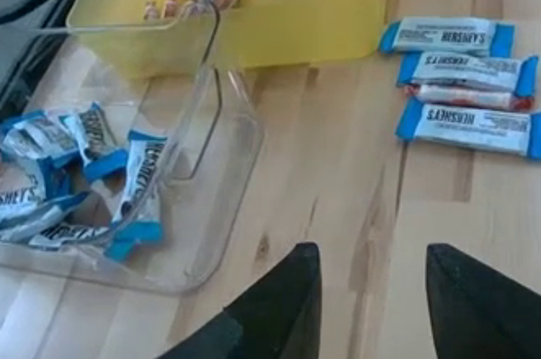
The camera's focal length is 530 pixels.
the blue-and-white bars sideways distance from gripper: Right by 0.083m
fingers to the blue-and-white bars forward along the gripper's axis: 0.237m
